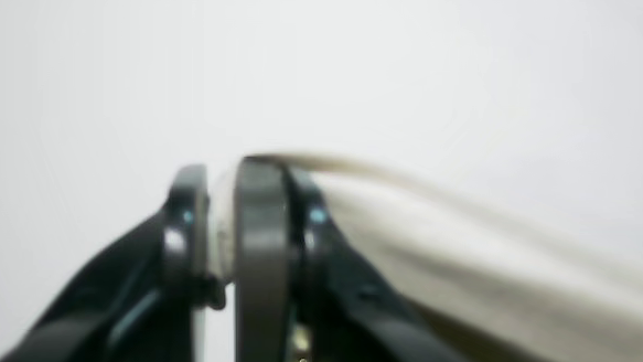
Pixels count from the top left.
<question>Is pixel x=565, y=106 more than 100 cm from where the picture was taken? Answer in JSON.</question>
<answer>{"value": false}</answer>
<question>Please tell me the depth of pixel x=293, y=61 as seen from the camera. Report lengths in cm. Answer in JSON.</question>
<answer>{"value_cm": 43}</answer>
<question>For this image, determine the depth of pixel x=183, y=33. Report lengths in cm. Answer in JSON.</question>
<answer>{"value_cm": 42}</answer>
<question>What's the distance from my viewpoint to pixel x=407, y=31 (cm)? Answer in JSON.</question>
<answer>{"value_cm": 44}</answer>
<question>Say the depth of pixel x=30, y=23. Report lengths in cm. Answer in JSON.</question>
<answer>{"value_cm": 40}</answer>
<question>What's the z-distance of pixel x=548, y=127 from the camera (cm)? Answer in JSON.</question>
<answer>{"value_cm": 45}</answer>
<question>Give the 3D distance separating pixel x=293, y=61 and pixel x=407, y=31. Report lengths in cm. Answer in JSON.</question>
<answer>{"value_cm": 8}</answer>
<question>What is the depth value of pixel x=361, y=44 (cm)? Answer in JSON.</question>
<answer>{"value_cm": 44}</answer>
